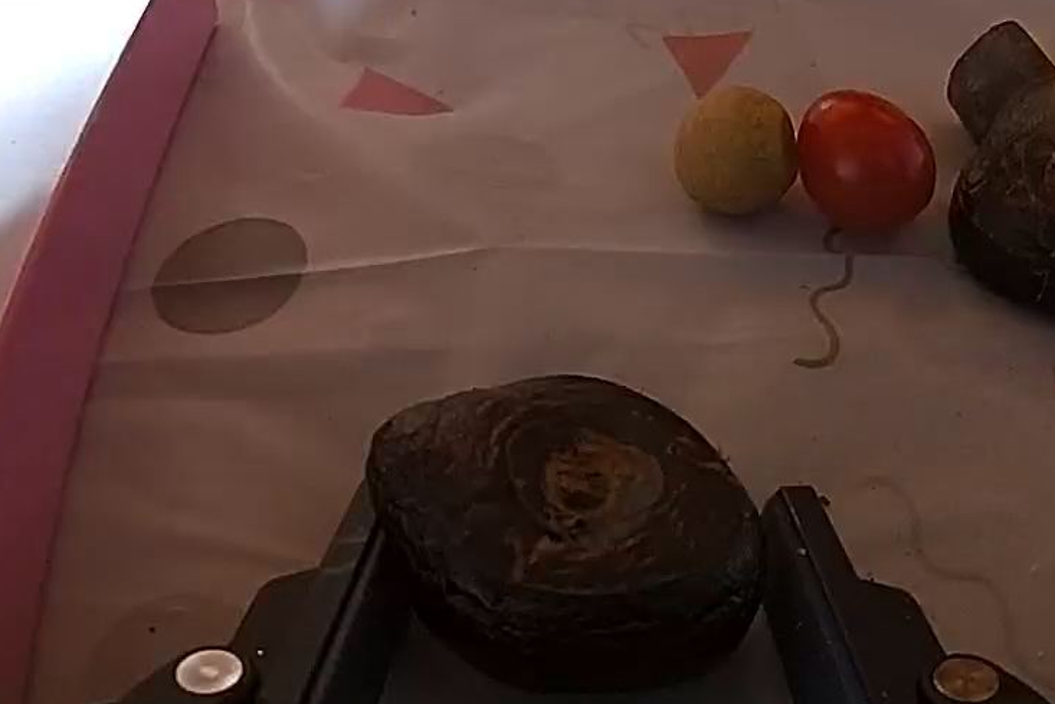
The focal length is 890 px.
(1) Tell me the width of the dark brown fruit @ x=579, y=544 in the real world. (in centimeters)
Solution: 4.0
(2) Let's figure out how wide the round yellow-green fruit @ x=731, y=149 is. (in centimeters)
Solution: 2.3
